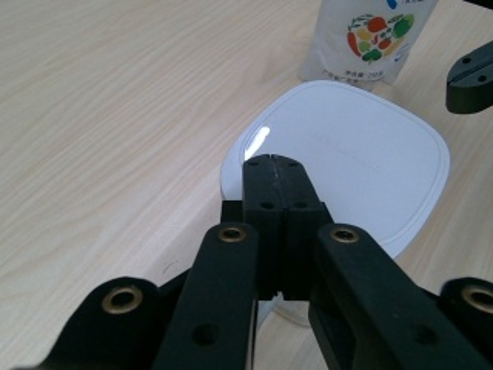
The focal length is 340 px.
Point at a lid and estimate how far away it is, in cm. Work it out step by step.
Position in the image: (372, 153)
Opposite edges: (248, 128), (439, 194)
Span in pixels = √((439 - 248)² + (194 - 128)²) = 202 px
Actual span ≈ 6.8 cm
Depth = focal length × actual span / span in pixels = 340 × 6.8 / 202 = 11.4 cm
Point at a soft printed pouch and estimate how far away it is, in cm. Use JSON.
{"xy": [367, 33], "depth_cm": 26.4}
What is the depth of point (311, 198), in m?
0.087
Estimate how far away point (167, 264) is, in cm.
22.1
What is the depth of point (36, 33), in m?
0.369
